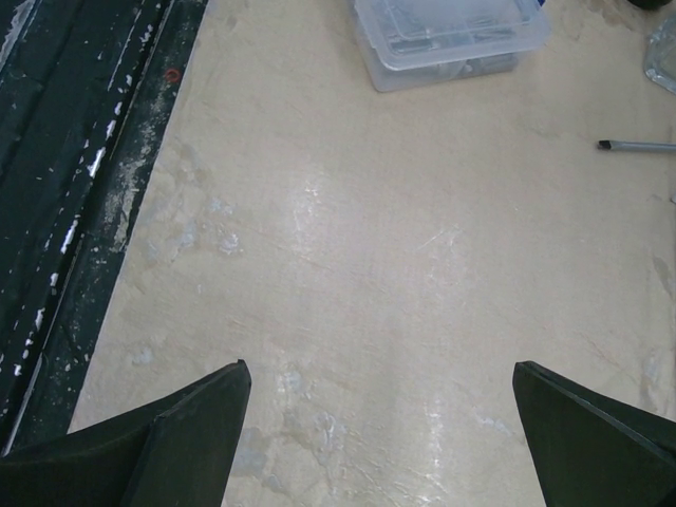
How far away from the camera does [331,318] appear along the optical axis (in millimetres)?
278

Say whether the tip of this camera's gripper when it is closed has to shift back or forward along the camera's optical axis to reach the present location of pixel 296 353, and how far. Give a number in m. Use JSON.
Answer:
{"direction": "forward", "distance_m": 0.123}

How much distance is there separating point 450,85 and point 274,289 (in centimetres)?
20.5

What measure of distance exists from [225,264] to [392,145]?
0.139 metres

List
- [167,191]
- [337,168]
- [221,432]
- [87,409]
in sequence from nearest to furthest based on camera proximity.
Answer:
[221,432] < [87,409] < [167,191] < [337,168]

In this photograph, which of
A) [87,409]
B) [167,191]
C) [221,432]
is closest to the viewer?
[221,432]

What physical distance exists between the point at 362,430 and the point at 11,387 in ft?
0.584

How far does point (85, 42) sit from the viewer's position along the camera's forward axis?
0.294 m

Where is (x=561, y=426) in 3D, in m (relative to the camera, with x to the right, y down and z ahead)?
(0.052, 0.041, 0.102)

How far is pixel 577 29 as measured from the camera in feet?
1.271

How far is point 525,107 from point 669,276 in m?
0.176

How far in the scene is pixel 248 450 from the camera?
0.820ft

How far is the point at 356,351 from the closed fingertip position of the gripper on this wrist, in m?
0.131

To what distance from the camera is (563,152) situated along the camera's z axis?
13.62 inches

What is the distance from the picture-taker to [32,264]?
255 mm

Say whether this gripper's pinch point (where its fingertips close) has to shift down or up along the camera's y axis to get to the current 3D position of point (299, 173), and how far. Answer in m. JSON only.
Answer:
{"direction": "up", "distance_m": 0.089}

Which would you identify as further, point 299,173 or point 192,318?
point 299,173

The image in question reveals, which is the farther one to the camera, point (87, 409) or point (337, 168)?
point (337, 168)

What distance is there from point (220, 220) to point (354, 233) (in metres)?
0.082

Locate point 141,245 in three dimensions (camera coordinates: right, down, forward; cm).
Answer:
(-11.0, -0.4, 27.1)

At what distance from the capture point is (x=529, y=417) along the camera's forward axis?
0.406 feet

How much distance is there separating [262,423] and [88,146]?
0.609ft

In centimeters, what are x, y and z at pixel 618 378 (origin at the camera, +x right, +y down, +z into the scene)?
(19.7, 8.8, 30.0)

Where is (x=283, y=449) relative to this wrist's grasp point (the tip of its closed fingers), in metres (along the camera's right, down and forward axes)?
(-0.043, 0.069, 0.108)

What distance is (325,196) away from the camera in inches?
11.77

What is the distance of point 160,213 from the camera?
0.278 metres

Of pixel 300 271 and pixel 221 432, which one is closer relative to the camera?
pixel 221 432
